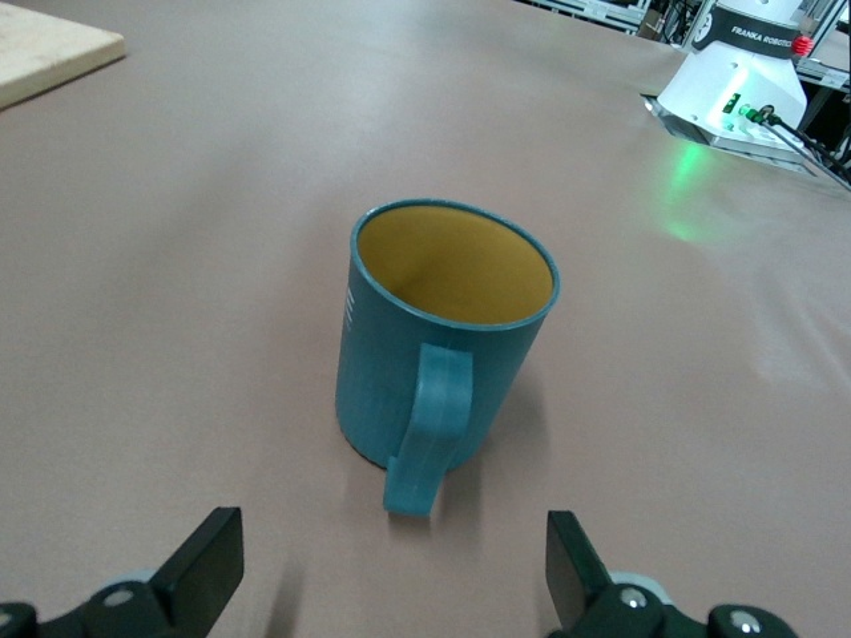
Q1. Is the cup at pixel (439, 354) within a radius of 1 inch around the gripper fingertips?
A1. No

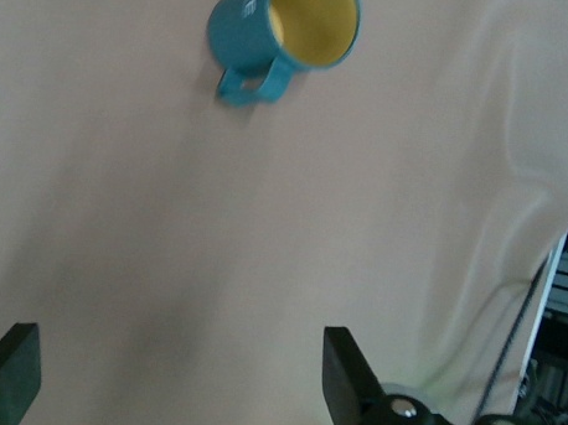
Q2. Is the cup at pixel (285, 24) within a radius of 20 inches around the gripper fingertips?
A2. Yes

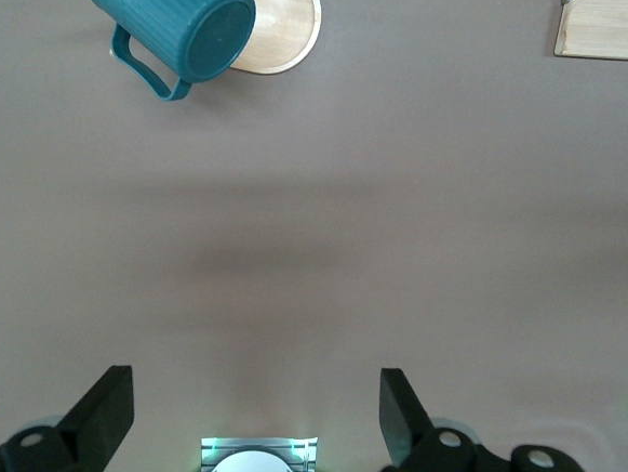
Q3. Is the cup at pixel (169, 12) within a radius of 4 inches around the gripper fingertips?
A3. No

